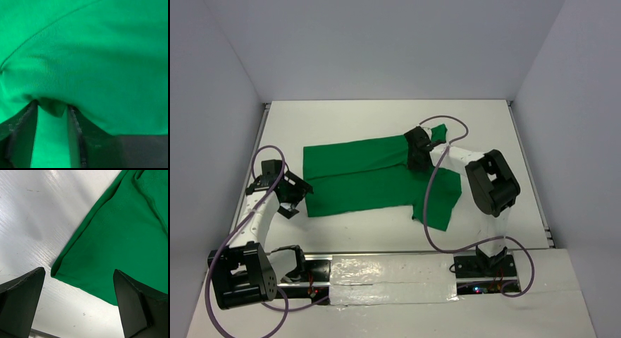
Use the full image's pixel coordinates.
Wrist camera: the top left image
### How far does the hand need to go straight ahead to be even with the green fabric at column 91, row 43?
The green fabric at column 91, row 43: 2.2 centimeters.

### Relative to my gripper, is the green fabric at column 91, row 43 on the left or the right?
Going by the photo, right.

